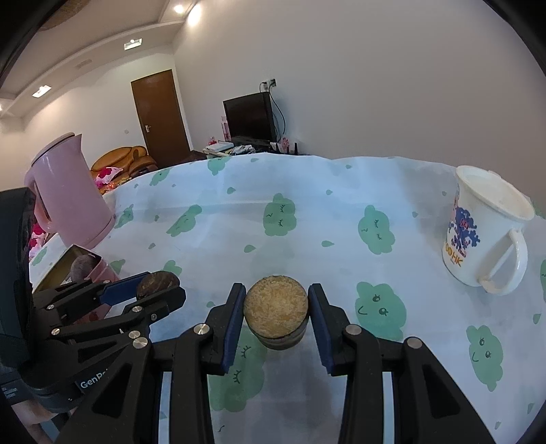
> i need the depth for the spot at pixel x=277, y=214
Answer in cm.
about 27.1 centimetres
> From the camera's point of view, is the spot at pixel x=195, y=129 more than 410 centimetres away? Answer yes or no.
no
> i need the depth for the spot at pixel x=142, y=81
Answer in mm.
about 2573 millimetres
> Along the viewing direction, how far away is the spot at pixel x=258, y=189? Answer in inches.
about 11.4 inches
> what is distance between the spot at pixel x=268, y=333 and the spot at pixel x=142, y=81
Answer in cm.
about 466.2 centimetres
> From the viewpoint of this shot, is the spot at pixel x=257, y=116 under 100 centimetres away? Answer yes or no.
no
